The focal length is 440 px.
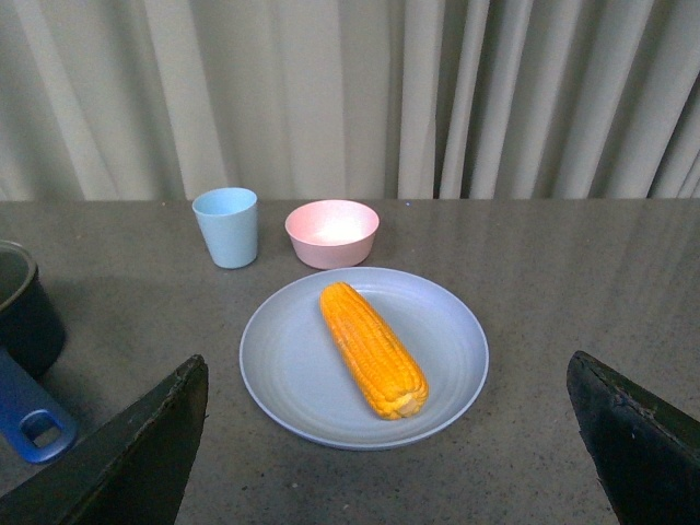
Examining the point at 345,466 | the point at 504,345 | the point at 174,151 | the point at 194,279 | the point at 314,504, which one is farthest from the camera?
the point at 174,151

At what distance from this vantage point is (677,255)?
0.584 meters

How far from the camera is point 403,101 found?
64.2 cm

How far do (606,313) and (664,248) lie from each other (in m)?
0.207

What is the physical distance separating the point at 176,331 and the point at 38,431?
19.2 centimetres

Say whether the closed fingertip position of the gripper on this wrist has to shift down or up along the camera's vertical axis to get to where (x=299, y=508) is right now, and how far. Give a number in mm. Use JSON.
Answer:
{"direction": "down", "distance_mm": 147}

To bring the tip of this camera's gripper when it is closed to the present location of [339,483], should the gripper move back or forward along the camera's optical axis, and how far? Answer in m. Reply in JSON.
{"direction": "forward", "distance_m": 0.219}

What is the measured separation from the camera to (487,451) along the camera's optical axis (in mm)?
341

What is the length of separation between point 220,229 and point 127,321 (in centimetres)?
14.4

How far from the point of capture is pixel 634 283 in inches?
20.90

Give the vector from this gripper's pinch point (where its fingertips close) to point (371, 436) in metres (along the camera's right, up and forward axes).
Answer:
(0.009, -0.112, 0.244)

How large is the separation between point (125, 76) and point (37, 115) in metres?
0.175

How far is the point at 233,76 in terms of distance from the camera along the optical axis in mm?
642

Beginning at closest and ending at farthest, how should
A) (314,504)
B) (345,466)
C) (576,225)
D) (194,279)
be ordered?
(314,504) → (345,466) → (194,279) → (576,225)

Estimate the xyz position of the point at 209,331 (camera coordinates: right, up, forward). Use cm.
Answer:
(-14.9, -6.8, 45.9)

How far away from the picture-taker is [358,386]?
38.8cm

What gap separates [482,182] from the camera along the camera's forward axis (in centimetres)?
70.8

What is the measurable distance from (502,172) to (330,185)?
0.927 feet

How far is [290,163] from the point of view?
71.3 cm

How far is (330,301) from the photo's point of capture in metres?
0.438

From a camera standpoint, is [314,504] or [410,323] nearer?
[314,504]

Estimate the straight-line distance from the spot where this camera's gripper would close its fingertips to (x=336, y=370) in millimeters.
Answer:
313

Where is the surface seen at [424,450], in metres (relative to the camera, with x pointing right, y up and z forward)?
(0.059, -0.144, 0.342)

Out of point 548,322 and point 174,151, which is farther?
point 174,151

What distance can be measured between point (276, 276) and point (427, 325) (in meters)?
0.204

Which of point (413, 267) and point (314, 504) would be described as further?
point (413, 267)

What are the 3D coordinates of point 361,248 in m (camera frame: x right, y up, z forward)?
(0.014, 0.024, 0.547)
